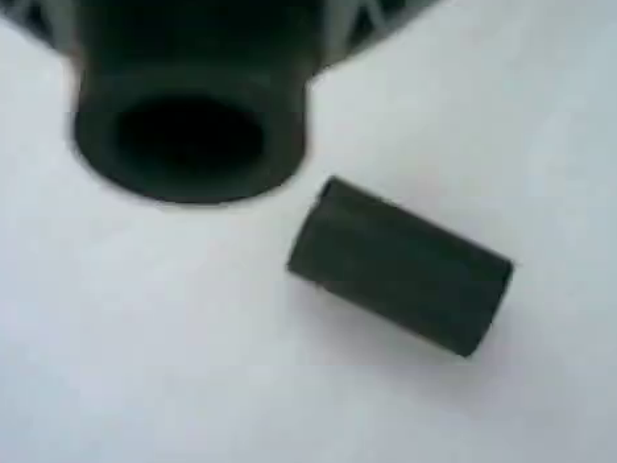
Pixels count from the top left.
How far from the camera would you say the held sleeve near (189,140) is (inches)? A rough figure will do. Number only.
3
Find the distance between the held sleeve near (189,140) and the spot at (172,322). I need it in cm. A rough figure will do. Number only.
19
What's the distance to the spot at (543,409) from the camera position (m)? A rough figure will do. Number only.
0.27
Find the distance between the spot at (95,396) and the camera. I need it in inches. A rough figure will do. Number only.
11
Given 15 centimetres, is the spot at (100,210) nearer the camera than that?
no
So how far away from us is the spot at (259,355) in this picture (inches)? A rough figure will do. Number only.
10
